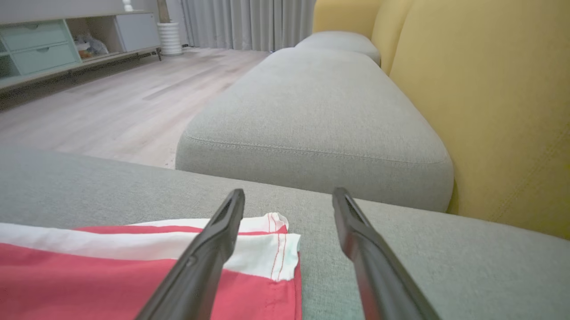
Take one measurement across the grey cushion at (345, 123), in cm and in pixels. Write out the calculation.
Real span: about 51.3 cm
Edge pixels: (210, 102), (439, 139)
Span in the image = sqrt((439 - 210)^2 + (139 - 102)^2) = 232 px
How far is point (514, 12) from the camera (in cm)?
34.0
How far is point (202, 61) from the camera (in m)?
2.521
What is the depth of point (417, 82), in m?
0.740
